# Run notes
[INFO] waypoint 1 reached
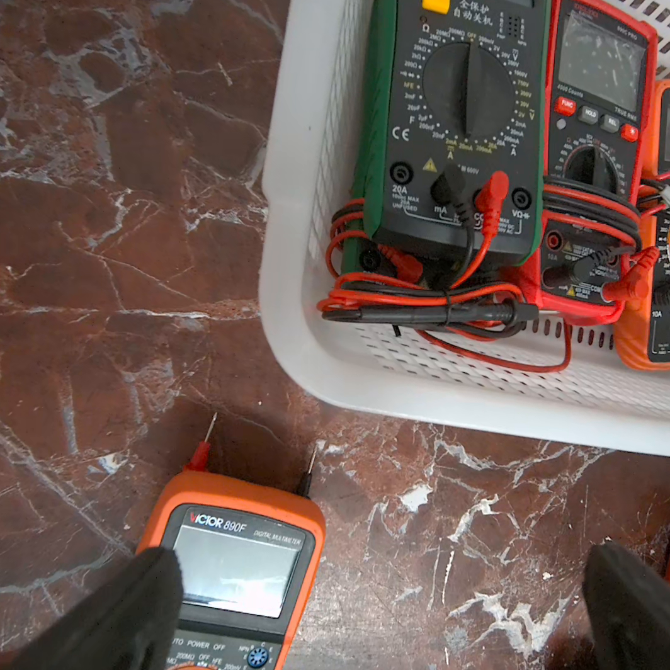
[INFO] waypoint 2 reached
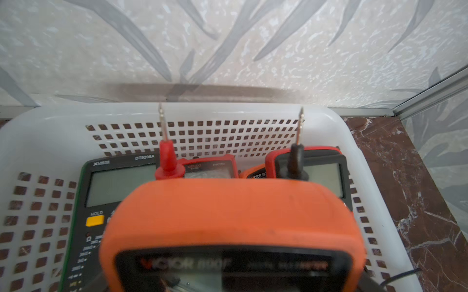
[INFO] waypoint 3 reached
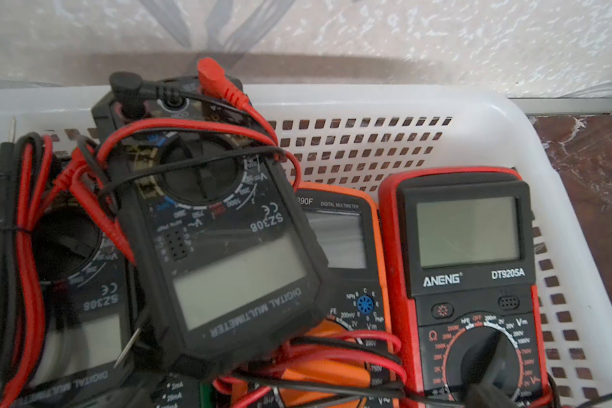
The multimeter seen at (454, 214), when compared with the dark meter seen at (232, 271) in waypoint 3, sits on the right.
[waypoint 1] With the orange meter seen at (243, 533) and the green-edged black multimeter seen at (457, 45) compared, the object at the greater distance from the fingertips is the green-edged black multimeter.
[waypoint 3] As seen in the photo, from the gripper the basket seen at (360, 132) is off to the right.
